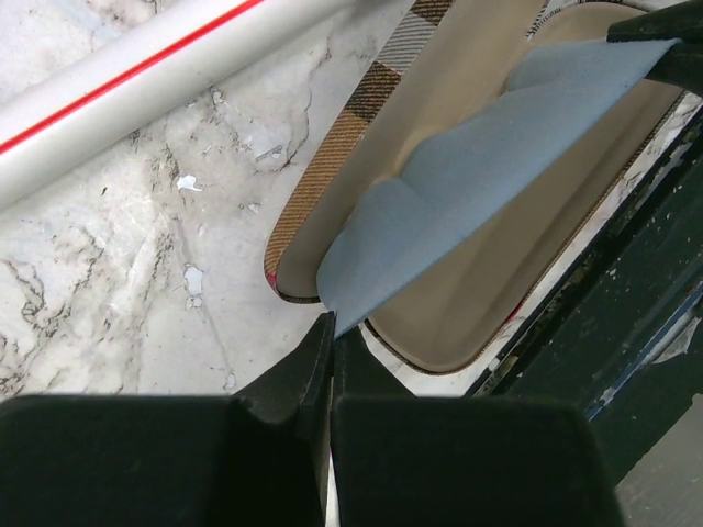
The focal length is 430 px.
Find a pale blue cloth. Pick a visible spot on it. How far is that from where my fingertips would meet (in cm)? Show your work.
Where the fingertips would meet: at (335, 323), depth ≈ 14.9 cm
Pale blue cloth: at (469, 169), depth ≈ 12.9 cm
Ahead = object depth - fingertip depth = 12.9 - 14.9 = -2.0 cm
Right of the fingertips ≈ 4.1 cm
Down from the fingertips ≈ -4.9 cm
Straight-line distance = √(ahead² + right² + down²) = √((-2.0)² + 4.1² + (-4.9)²) = 6.7 cm
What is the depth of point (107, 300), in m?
0.181
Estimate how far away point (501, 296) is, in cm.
17.1
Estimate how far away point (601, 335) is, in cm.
24.2
